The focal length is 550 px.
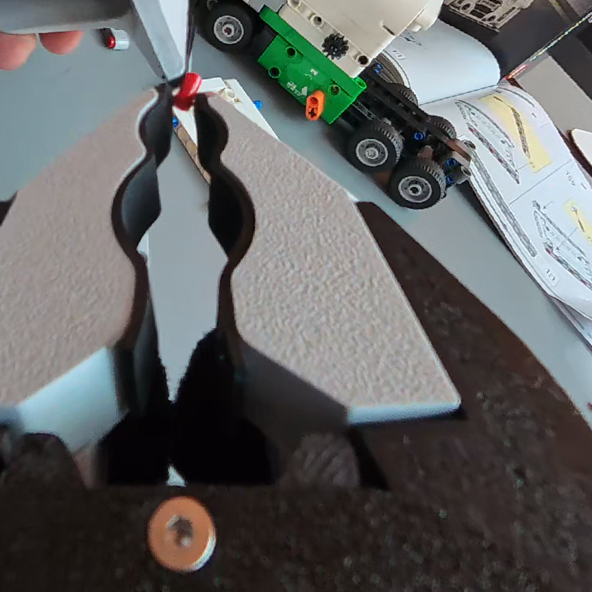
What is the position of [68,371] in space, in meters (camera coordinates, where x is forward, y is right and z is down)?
(0.068, -0.028, 0.009)

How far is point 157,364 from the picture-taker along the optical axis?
19.9cm

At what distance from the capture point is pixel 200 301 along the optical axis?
224 millimetres

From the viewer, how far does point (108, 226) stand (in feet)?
0.281

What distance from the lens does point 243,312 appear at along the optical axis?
78 millimetres

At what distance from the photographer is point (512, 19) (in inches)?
19.41

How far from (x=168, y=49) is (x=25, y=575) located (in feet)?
0.391

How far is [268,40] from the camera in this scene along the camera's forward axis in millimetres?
288

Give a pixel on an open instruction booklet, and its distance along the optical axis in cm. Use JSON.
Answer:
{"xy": [529, 179], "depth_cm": 44.2}

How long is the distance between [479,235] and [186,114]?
0.214 meters

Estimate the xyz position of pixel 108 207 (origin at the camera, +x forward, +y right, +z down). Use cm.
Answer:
(8.8, -3.2, -1.5)

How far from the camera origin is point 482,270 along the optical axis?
36.1 cm

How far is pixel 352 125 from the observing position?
0.329 m
